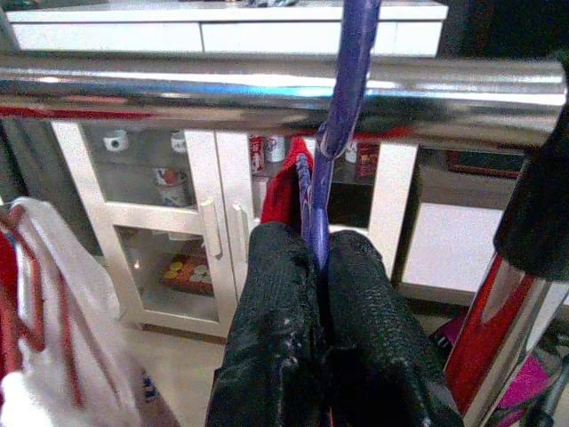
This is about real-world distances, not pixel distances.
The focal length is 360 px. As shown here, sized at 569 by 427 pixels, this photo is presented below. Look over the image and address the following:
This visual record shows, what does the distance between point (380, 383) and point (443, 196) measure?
2.189 feet

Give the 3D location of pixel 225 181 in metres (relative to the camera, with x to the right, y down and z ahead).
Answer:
(-0.119, -0.057, 0.726)

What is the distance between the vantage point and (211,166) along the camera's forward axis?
0.716 metres

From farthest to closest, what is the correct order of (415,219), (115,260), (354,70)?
(115,260), (415,219), (354,70)

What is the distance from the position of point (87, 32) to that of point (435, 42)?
0.562m

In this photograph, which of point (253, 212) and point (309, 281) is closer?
point (309, 281)

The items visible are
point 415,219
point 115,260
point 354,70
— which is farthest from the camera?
point 115,260

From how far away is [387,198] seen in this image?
675 mm

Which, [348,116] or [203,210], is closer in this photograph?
[348,116]

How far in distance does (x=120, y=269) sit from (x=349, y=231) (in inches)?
39.78

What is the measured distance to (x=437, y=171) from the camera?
692 millimetres

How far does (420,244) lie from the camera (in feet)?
2.364

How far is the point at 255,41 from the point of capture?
558mm

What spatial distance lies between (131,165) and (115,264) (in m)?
0.290

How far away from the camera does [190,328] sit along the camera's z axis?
1.035 meters

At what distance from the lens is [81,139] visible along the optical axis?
764 millimetres

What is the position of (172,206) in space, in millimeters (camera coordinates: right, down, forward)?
(-271, -6, 871)

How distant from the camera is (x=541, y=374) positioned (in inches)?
33.64

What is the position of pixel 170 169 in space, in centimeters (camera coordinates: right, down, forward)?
(-26.4, -9.2, 83.0)

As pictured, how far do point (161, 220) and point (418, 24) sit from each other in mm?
660

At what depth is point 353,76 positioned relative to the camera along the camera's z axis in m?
0.061

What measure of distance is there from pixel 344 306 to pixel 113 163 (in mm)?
896

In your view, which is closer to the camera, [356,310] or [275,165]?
[356,310]
